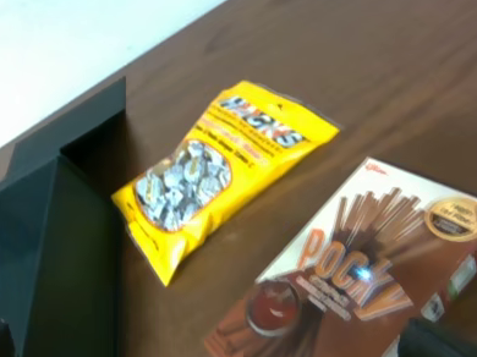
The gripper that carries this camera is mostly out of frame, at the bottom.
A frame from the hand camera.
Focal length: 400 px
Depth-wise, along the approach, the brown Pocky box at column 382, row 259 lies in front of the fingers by 9.6 cm.
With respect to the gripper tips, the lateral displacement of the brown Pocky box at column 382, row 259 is 9.0 cm to the right.
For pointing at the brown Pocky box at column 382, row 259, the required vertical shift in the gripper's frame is down.
